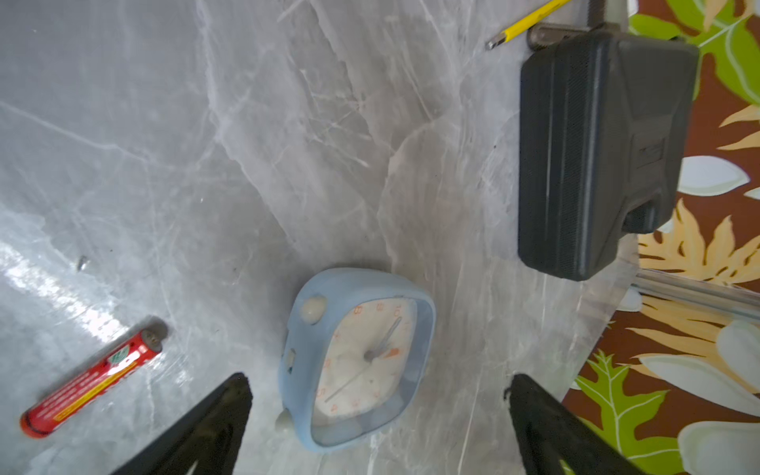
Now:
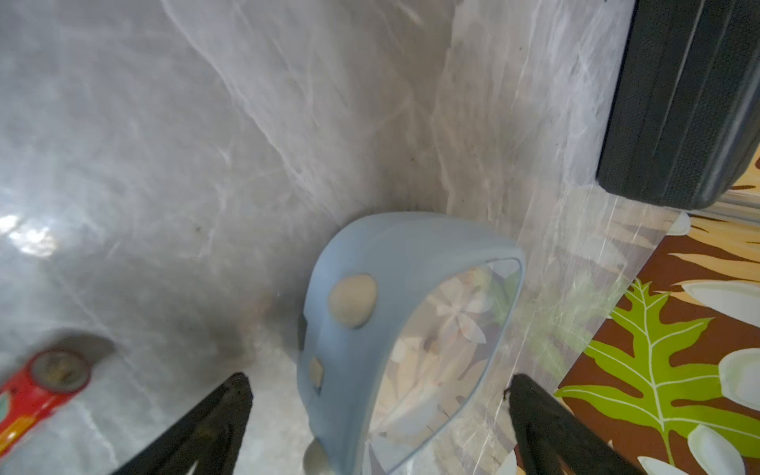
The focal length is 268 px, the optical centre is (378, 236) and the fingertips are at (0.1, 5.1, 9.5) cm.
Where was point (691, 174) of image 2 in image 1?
[569, 255]
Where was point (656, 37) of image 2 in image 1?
[532, 168]
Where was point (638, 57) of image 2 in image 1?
[526, 178]
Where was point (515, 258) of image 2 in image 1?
[424, 300]
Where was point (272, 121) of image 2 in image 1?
[283, 215]
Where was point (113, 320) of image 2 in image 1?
[180, 317]
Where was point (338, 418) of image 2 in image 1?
[300, 385]
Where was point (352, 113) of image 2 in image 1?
[327, 211]
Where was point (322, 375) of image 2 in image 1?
[293, 358]
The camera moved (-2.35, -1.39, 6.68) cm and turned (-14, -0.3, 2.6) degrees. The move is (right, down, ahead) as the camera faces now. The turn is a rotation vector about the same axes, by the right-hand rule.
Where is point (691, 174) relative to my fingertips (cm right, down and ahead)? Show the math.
In image 1: (569, 255)
Lens distortion: small
Corrected for the turn = (569, 255) rotated by (14, 0.3, -2.6) degrees = (574, 180)
Parallax in x = 574 - 691 = -117 px
Pixels from centre = 574 - 378 = 196 px
Depth = (focal length · move right - pixels from centre · move ahead) / parallax = (268 · (-2.35) - 196 · 6.68) / (-117) = (-629.8 - 1309.28) / (-117) = -1939.08 / (-117) = 16.6 cm
Right of the camera ≈ 19.5 cm
Down from the camera ≈ -3.6 cm
From the fingertips = (right, down, depth) - fingertips = (19.5, -3.6, 16.6) - (0.1, 5.1, 9.5) = (19.4, -8.7, 7.1) cm
Would the fingertips close on that exact spot? no
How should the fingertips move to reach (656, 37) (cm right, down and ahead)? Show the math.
In image 1: (532, 168)
Lens distortion: small
Corrected for the turn = (532, 168) rotated by (14, 0.3, -2.6) degrees = (545, 84)
Parallax in x = 545 - 656 = -111 px
Pixels from centre = 545 - 378 = 167 px
Depth = (focal length · move right - pixels from centre · move ahead) / parallax = (268 · (-2.35) - 167 · 6.68) / (-111) = (-629.8 - 1115.56) / (-111) = -1745.36 / (-111) = 15.7 cm
Right of the camera ≈ 16.4 cm
Down from the camera ≈ -10.9 cm
From the fingertips = (right, down, depth) - fingertips = (16.4, -10.9, 15.7) - (0.1, 5.1, 9.5) = (16.3, -16.0, 6.2) cm
Would the fingertips close on that exact spot? no
